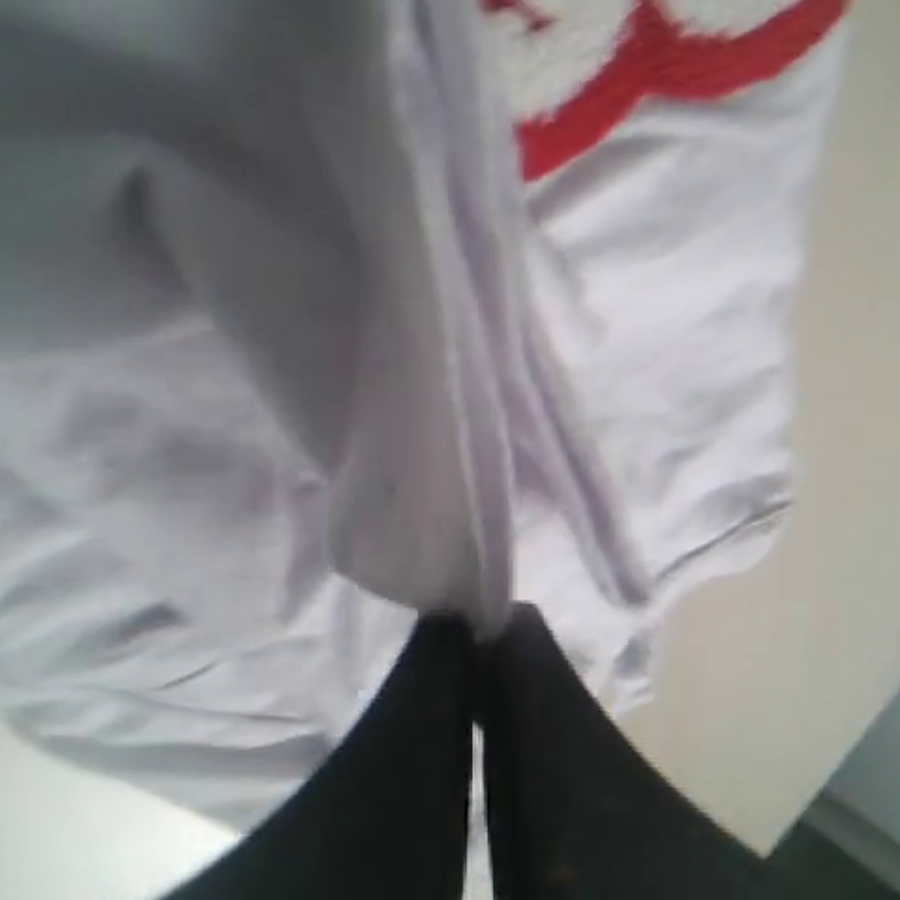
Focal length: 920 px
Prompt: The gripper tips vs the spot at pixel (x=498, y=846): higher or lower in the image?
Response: higher

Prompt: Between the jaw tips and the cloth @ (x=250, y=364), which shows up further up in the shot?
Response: the cloth @ (x=250, y=364)

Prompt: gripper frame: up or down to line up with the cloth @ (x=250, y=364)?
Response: up

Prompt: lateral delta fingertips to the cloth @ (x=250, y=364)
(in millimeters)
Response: left by 36

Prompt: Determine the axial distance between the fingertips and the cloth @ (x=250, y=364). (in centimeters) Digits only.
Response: 4.1

